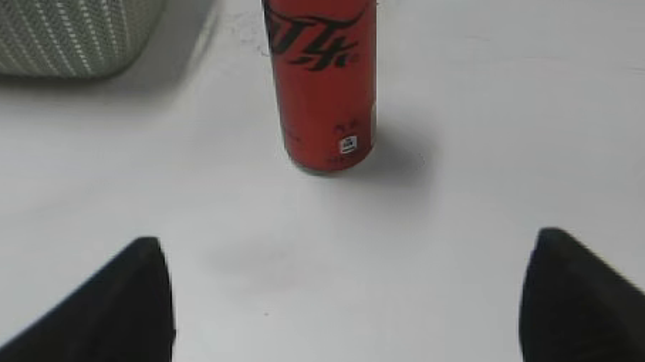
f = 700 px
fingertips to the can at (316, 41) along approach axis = 23 centimeters
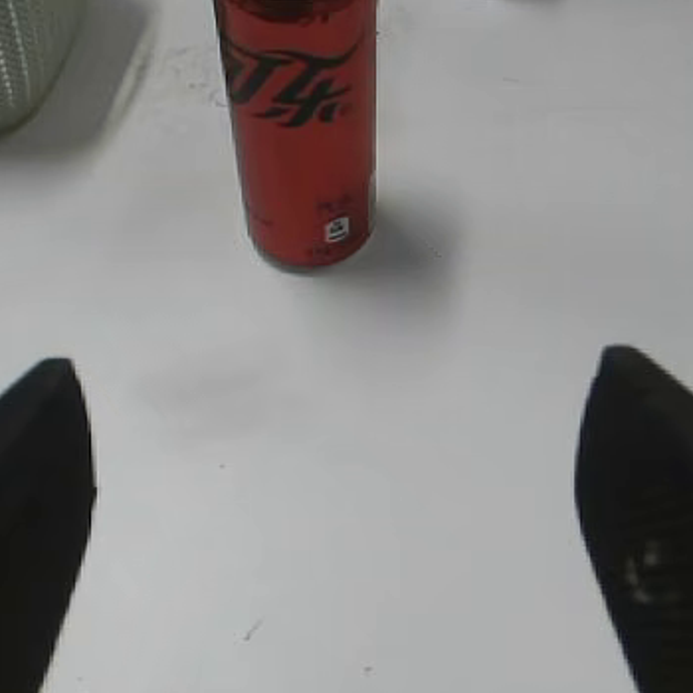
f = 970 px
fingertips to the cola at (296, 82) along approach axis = 23 centimeters
